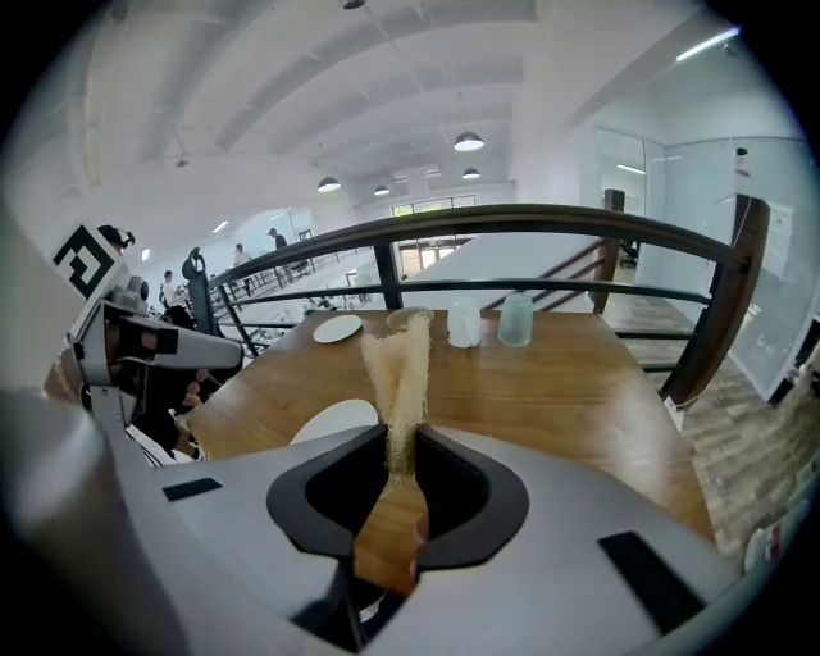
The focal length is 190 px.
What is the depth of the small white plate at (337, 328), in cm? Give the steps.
True size: about 15.1 cm
Edges: (314, 338), (360, 320)
Apparent size = sqrt((360 - 314)^2 + (338 - 320)^2) = 49 px
Distance = focal length * true size / apparent size = 190 * 15.1 / 49 = 58.6 cm
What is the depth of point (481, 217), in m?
0.467
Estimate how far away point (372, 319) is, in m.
0.605
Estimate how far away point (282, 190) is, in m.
3.054
